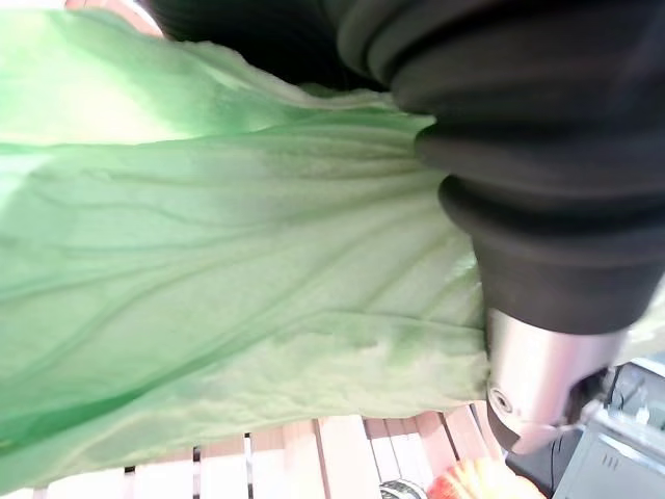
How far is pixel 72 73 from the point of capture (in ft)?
0.361

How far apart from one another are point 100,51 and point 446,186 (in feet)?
0.407

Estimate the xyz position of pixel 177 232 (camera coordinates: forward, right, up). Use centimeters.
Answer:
(9.4, -4.7, 1.1)

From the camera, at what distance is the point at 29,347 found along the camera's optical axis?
0.086m

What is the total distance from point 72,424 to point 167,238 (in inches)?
2.32

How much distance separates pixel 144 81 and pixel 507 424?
179 millimetres

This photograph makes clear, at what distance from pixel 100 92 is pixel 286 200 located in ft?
0.254

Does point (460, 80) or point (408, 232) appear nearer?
point (460, 80)

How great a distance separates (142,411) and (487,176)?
0.354 feet

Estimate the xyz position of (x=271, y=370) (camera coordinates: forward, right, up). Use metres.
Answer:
(0.100, -0.021, -0.031)

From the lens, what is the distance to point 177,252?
0.310 ft

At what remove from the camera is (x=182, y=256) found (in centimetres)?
9.5

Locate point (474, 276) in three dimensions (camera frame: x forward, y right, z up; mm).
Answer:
(107, 44, -2)

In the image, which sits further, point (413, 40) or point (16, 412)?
point (16, 412)

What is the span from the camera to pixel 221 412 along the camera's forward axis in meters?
0.101

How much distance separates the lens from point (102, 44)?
0.110 m

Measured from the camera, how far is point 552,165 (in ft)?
0.207

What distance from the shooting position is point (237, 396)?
100 millimetres

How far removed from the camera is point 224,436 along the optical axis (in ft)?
0.349

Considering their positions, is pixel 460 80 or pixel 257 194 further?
pixel 257 194
